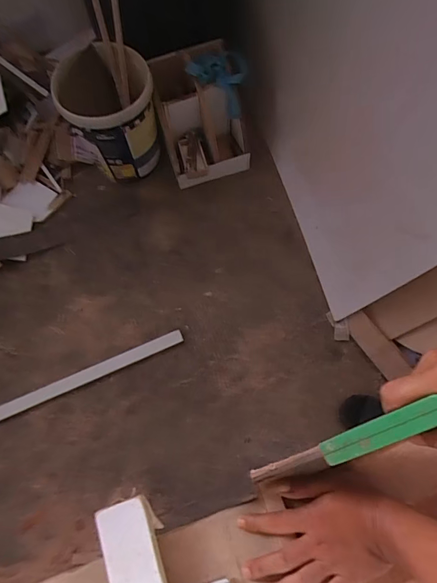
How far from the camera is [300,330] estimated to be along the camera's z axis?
4.132ft

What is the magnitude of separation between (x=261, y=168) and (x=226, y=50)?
40.1cm

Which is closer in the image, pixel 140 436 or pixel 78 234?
pixel 140 436

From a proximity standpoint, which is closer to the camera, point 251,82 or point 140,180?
point 251,82

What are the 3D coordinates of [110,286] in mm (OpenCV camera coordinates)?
(-379, -18, 1333)

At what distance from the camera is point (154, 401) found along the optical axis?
119.9 cm

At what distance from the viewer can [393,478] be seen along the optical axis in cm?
46.1

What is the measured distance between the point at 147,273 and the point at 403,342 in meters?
0.86

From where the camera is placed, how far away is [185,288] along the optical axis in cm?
132.2

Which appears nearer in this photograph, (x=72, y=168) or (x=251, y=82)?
(x=251, y=82)

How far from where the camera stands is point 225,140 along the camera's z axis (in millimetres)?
1365

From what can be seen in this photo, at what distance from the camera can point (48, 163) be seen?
1401mm

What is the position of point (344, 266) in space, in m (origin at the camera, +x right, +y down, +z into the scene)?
(0.393, -0.078, 1.185)

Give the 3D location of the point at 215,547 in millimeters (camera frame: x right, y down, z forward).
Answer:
(-4, 297, 440)

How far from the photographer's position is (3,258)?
130.9cm

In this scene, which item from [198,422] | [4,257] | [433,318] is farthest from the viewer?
[4,257]

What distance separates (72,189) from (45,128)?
0.27 metres

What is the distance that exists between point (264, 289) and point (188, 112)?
2.140ft

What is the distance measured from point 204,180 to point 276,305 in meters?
0.55

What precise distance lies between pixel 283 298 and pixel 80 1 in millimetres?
1281

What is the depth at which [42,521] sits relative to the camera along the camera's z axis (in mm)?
1084

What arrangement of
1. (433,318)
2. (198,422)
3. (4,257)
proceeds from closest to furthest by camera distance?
(433,318) < (198,422) < (4,257)

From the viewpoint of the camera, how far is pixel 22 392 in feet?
3.96
